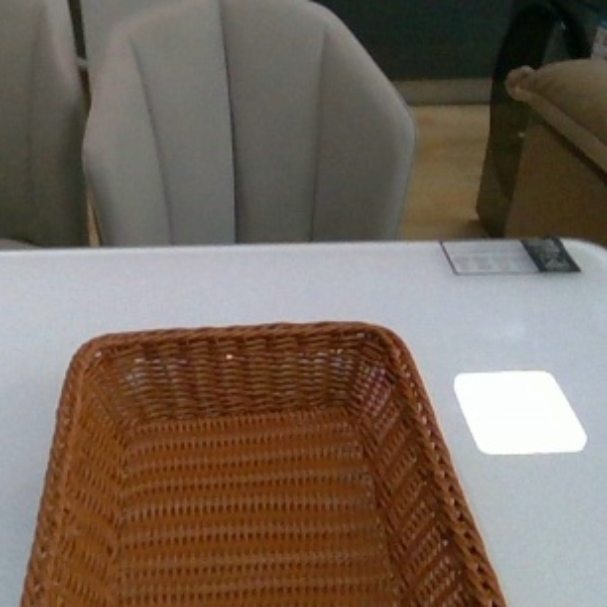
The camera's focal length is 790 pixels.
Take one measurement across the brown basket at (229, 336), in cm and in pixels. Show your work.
Physical span: about 24.5 cm
Edge pixels: (30, 557), (486, 557)
Apparent span = 486 - 30 = 456 px
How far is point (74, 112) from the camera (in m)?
1.26
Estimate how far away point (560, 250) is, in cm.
85.7
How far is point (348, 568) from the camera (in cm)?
48.6
